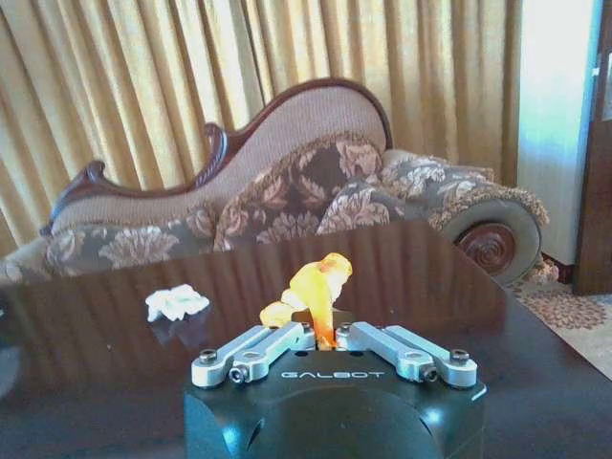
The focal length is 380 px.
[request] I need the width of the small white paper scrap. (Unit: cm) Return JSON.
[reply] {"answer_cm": 3.9}
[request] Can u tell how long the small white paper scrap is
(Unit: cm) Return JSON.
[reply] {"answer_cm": 6.8}
